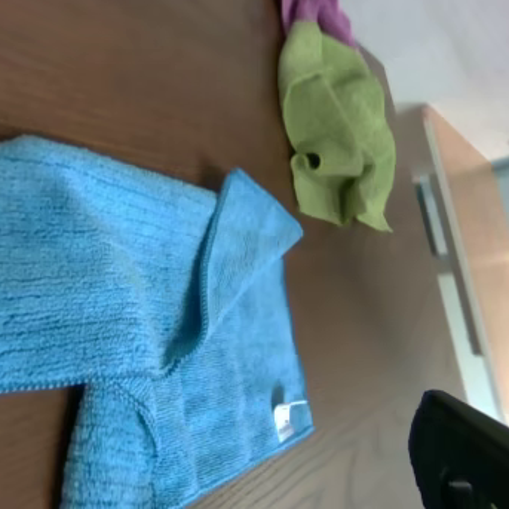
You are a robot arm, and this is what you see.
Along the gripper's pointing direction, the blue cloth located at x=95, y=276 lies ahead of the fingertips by 12.4 centimeters.
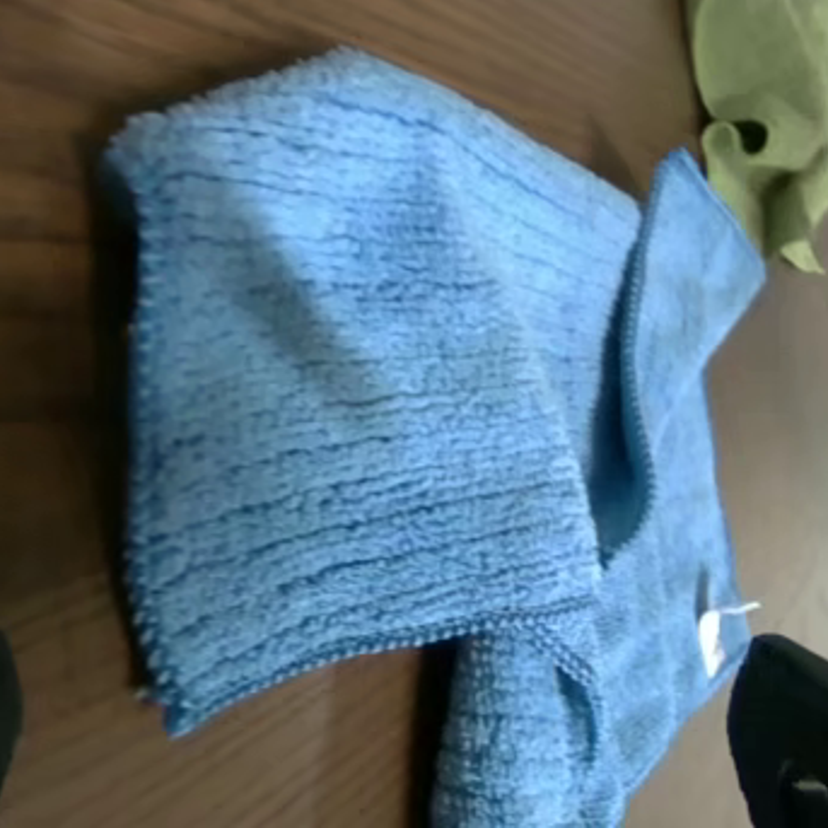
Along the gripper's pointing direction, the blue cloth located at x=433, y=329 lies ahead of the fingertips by 7.3 centimeters.
